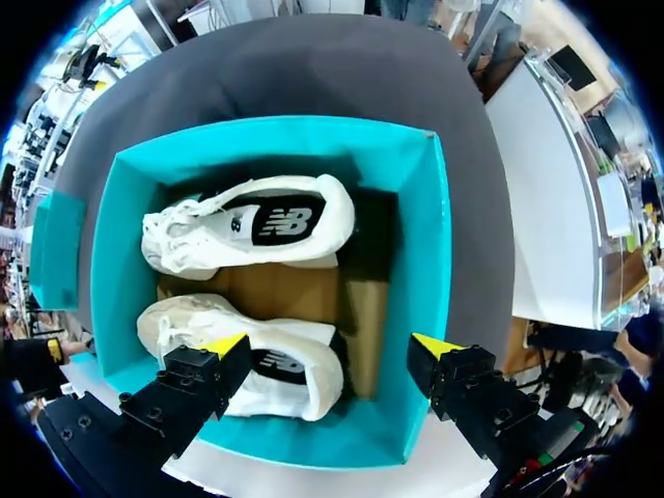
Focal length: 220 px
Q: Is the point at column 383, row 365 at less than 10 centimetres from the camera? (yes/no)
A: No.
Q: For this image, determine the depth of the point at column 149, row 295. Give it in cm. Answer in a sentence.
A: Seen from the camera, the point at column 149, row 295 lies at a depth of 25.4 centimetres.
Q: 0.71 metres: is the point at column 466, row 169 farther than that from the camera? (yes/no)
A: No.
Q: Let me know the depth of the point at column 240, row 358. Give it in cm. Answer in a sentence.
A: The point at column 240, row 358 lies at roughly 9.3 centimetres from the camera.
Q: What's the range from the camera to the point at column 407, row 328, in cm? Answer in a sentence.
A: In camera coordinates, the point at column 407, row 328 has a depth of 19.5 centimetres.
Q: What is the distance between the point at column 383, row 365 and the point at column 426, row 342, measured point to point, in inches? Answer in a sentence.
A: Between the point at column 383, row 365 and the point at column 426, row 342, the distance is 7.7 inches.
